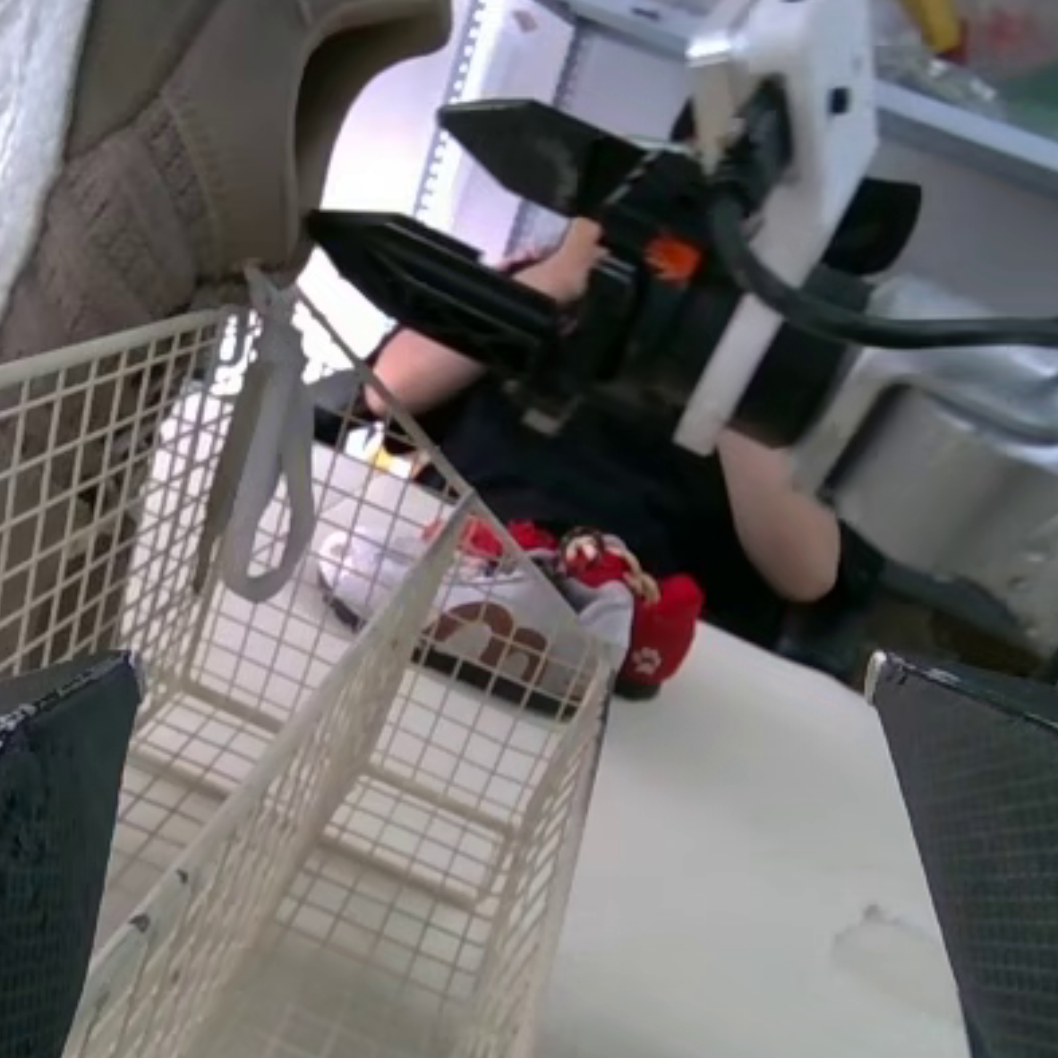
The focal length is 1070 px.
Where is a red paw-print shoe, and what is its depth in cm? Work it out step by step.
Position in the image: (594, 557)
Opposite edges: (615, 538), (673, 674)
Size in the image = √((673 − 615)² + (674 − 538)²) = 148 px
True size ≈ 8.2 cm
Distance from the camera = focal length × true size / size in the image = 1070 × 8.2 / 148 = 59.3 cm
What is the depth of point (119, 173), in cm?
22.4
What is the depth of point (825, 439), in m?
0.284
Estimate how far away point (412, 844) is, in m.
0.406
